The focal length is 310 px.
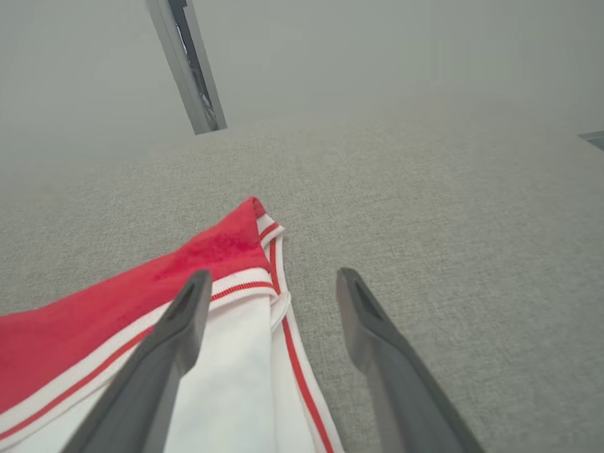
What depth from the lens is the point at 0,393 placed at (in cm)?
11.9

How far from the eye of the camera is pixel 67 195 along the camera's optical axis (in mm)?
273

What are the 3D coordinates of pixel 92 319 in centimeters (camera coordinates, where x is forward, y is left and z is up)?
(14.7, 10.6, -4.7)

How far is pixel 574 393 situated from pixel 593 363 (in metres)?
0.02

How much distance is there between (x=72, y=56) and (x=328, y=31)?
469mm

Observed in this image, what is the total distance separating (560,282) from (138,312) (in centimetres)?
20.6

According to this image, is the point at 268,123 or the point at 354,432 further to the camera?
the point at 268,123

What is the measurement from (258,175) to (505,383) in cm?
19.6

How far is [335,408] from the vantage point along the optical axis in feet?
0.40

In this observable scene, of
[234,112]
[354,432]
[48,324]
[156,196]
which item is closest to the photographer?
[354,432]

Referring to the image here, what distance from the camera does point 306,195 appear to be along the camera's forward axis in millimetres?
224

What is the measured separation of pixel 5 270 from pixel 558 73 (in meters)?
0.98

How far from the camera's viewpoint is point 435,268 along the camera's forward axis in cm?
17.0

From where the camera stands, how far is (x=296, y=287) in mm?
163

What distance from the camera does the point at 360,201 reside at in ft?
0.71

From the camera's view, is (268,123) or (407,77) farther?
(407,77)

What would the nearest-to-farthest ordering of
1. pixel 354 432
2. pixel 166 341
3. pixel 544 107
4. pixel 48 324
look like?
pixel 166 341
pixel 354 432
pixel 48 324
pixel 544 107

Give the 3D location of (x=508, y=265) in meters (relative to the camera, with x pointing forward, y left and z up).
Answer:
(0.170, -0.106, -0.020)

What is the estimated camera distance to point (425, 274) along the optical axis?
168mm

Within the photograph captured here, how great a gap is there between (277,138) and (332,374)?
9.24 inches

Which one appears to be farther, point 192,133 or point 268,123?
point 192,133

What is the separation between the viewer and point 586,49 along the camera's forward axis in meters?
0.68

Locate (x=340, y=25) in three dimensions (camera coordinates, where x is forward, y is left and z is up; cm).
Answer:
(57.2, -7.0, 36.7)
